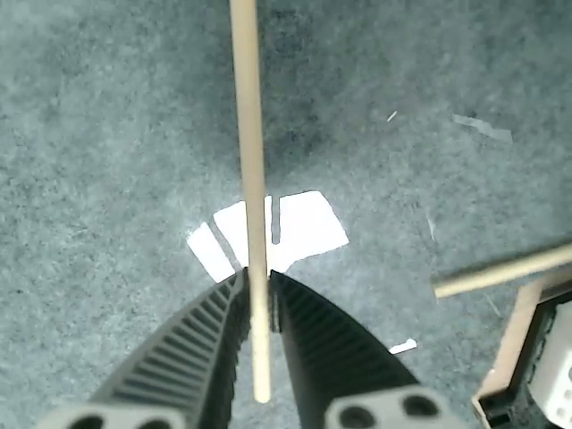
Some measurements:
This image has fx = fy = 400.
the spot at pixel 336,90 depth	142 mm
closest between the spot at pixel 402,317 and the spot at pixel 187,154	The spot at pixel 187,154
camera range to the spot at pixel 61,21	134 mm
the spot at pixel 121,334 distance from viewpoint	185 mm
